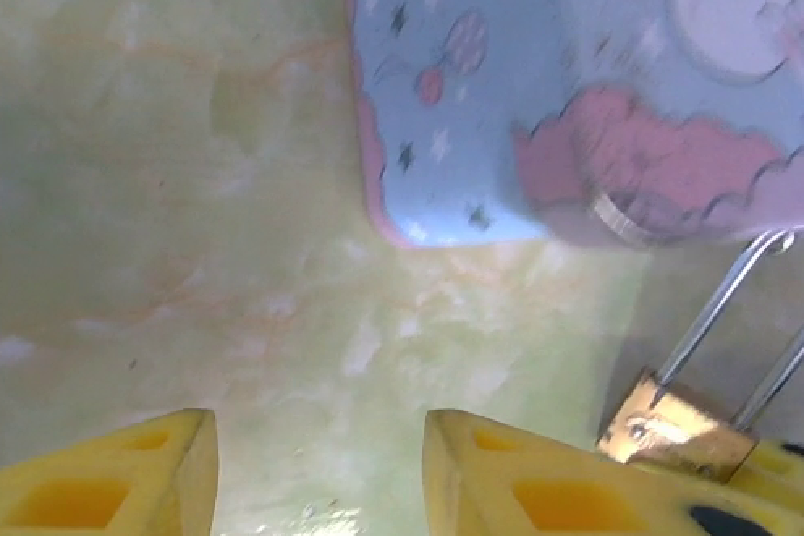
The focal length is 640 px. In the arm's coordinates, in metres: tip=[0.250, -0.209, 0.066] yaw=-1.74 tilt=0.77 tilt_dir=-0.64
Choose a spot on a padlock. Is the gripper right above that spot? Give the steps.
Padlock: at (678, 426)
Where the gripper would land: (225, 367)
Offset right in the image ≈ 0.119 m
Offset up in the image ≈ -0.017 m
Image right, in the arm's axes = (cos(yaw), sin(yaw)) = (cos(-1.74), sin(-1.74)) = (-0.168, -0.986)
Image up, in the arm's axes = (-sin(yaw), cos(yaw)) = (0.986, -0.168)
Move = offset right · image right + offset up · image up = 0.119 · (-0.168, -0.986) + (-0.017) · (0.986, -0.168) = (-0.037, -0.114) m
Goal = tip + move = (0.250, -0.209) + (-0.037, -0.114) = (0.213, -0.323) m
Distance to move = √((-0.037)² + (-0.114)²) = 0.120 m
Lined up (within 0.02 m)? 0.120 ≥ 0.02, so no
